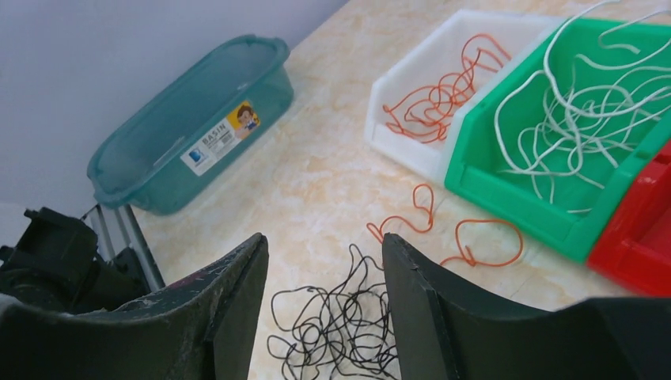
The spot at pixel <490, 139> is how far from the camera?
29.4 centimetres
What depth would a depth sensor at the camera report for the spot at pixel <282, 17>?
72.6 centimetres
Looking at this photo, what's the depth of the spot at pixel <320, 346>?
29.4 centimetres
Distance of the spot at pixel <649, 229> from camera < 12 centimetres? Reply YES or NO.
NO
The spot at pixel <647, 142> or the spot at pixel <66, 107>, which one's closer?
The spot at pixel <647, 142>
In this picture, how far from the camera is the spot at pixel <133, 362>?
5.2 centimetres
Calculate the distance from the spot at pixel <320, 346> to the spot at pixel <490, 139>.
23.1 centimetres
